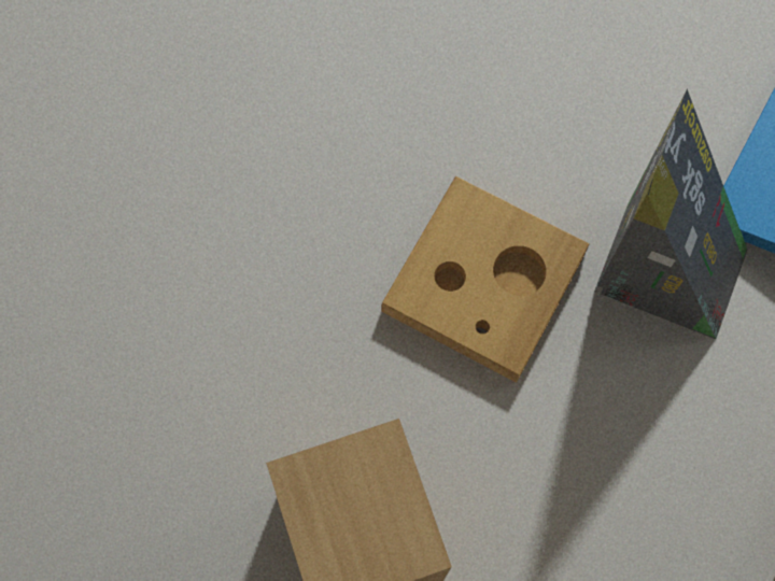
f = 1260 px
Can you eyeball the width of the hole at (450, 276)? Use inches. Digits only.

0.5

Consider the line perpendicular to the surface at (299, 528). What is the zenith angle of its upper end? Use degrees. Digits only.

0

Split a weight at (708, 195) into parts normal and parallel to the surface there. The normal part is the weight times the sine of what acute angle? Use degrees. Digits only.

27

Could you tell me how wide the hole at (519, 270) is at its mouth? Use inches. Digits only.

0.8

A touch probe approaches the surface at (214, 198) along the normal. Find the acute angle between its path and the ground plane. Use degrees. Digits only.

90

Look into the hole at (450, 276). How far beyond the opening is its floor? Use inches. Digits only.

0.3

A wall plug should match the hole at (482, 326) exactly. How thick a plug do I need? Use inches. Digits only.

0.2

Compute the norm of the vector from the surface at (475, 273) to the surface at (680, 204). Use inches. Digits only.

3.6

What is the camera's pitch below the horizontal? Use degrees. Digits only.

72

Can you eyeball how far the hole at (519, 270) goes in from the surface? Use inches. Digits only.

0.3

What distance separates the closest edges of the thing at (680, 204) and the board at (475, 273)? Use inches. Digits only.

0.3

